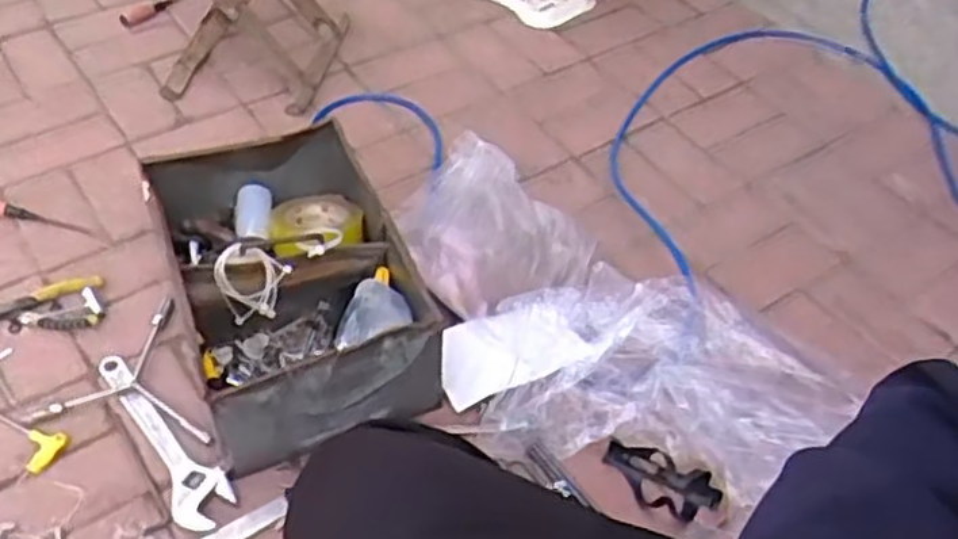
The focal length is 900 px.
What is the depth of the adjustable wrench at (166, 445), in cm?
110.1
